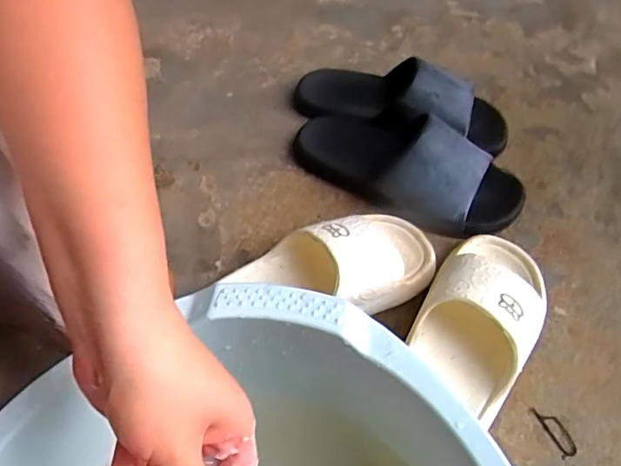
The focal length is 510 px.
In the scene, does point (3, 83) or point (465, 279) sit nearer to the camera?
point (3, 83)

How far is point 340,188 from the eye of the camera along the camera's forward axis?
0.596m

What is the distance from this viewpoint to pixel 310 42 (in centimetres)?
75.3

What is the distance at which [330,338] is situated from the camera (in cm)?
33.8

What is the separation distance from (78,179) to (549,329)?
0.440 metres

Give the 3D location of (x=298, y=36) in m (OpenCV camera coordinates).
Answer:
(-0.018, -0.299, 0.775)

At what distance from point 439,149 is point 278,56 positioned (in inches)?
12.24

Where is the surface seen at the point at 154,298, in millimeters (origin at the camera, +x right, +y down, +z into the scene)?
(-72, 30, 236)

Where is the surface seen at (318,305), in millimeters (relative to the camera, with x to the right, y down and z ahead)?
(6, 49, 344)

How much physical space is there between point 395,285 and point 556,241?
19.6 cm

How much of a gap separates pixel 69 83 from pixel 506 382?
39.0 centimetres

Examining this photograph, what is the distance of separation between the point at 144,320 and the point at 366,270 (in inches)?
10.79

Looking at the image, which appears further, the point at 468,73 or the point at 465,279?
the point at 468,73

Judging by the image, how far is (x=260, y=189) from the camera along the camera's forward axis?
604 mm

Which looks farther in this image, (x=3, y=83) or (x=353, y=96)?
(x=353, y=96)

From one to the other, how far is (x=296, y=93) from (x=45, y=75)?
18.23 inches

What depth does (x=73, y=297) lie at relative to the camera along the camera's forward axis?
23.9cm

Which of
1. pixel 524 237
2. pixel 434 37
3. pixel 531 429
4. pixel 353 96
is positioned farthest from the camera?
pixel 434 37

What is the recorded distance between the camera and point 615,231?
550 millimetres

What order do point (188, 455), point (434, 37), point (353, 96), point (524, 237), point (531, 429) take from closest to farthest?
point (188, 455) < point (531, 429) < point (524, 237) < point (353, 96) < point (434, 37)

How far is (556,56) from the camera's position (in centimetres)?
72.3

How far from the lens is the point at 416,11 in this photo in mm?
799

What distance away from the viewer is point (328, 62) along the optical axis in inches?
28.82
